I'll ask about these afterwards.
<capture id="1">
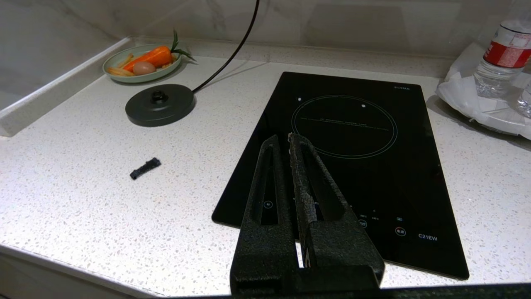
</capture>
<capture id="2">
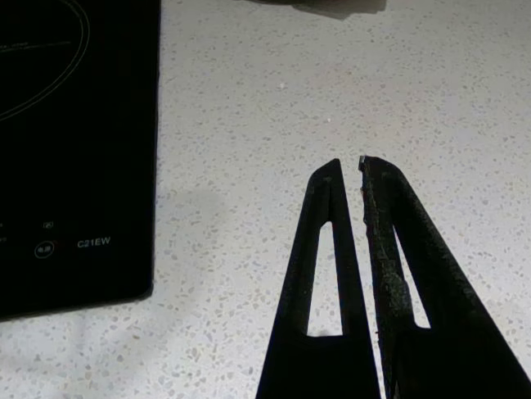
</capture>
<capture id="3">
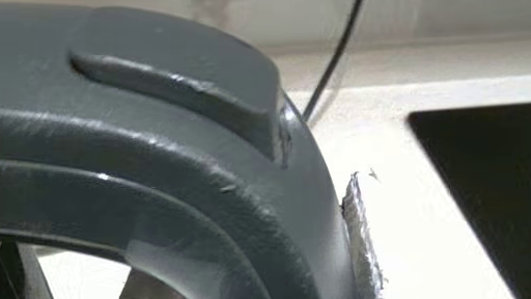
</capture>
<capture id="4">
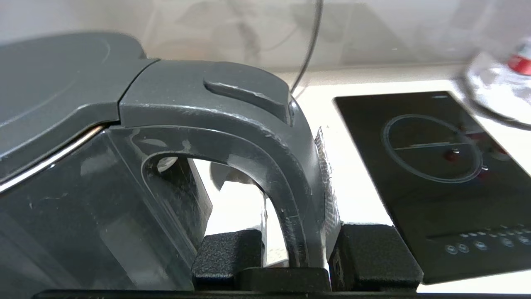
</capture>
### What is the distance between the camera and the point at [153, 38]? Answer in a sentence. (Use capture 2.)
The point at [153, 38] appears at a camera distance of 18.2 in.

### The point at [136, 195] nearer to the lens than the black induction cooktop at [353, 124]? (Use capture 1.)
yes

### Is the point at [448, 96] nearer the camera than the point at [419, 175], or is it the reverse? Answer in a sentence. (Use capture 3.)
Between the point at [448, 96] and the point at [419, 175], the one closer to the camera is the point at [419, 175].

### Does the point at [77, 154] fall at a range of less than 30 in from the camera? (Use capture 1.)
yes

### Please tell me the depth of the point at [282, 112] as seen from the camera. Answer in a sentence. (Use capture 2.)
The distance from the camera to the point at [282, 112] is 16.0 in.

